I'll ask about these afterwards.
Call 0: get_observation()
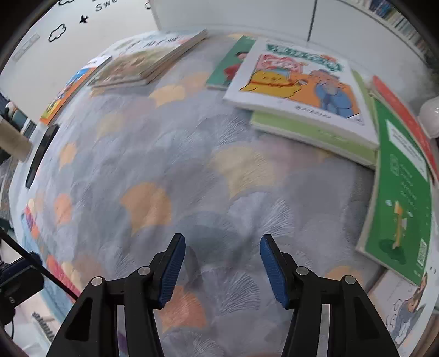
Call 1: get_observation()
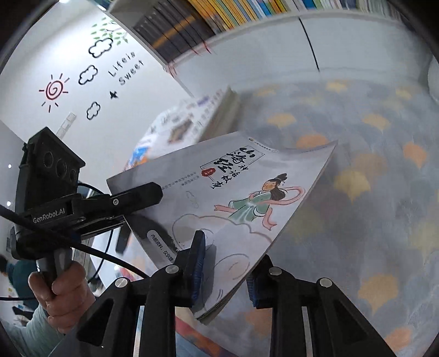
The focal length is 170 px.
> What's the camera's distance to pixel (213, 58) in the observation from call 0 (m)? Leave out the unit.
0.199
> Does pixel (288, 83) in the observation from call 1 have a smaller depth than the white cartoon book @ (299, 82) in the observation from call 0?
no
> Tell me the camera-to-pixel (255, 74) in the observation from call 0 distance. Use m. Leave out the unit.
0.151
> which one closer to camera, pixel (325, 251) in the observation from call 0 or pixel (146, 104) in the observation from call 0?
pixel (325, 251) in the observation from call 0
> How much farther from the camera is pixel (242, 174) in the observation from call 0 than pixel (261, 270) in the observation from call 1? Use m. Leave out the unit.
0.055
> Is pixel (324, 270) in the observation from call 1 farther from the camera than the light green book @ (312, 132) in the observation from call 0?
yes
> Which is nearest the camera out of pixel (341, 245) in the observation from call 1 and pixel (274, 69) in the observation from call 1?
pixel (341, 245) in the observation from call 1
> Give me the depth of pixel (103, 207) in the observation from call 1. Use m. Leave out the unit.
0.102
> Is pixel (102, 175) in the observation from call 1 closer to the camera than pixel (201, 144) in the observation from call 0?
no
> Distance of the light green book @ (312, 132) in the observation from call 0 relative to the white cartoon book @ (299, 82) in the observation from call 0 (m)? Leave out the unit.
0.068
